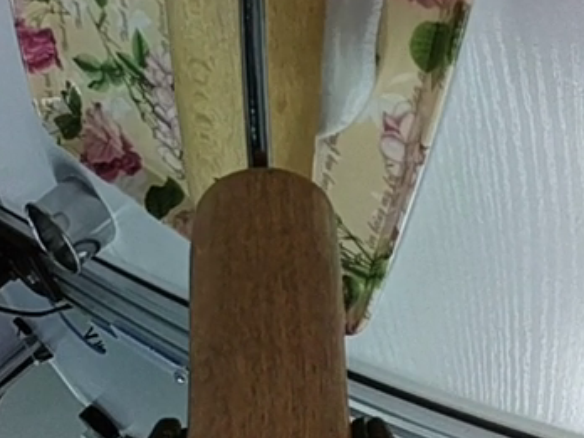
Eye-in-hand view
What's the camera's distance to the rolling pin seen at [245, 32] in centimeters? Digits only.
=> 11.4
I'd like the distance from the camera to the spot at [252, 130]. (in centimeters) Digits only.
=> 11.9
From the camera, how far is the spot at [490, 56] in centimeters? Digits only.
=> 13.9
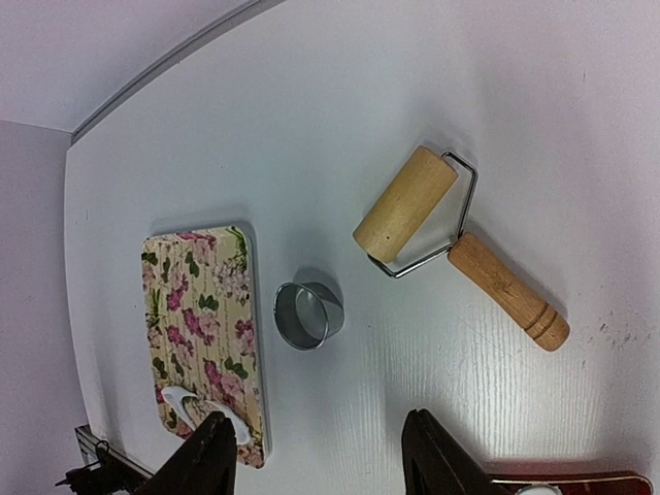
What's the camera's distance to the floral board seen at [201, 321] in centimeters? Digits only.
=> 42.6
I'd like the distance from the camera to the leftover white dough sheet seen at [177, 397]. (in centimeters) Digits only.
=> 45.5
From the camera, how far is the wooden rolling pin seen at [406, 204] in centimeters? Digits only.
=> 26.2
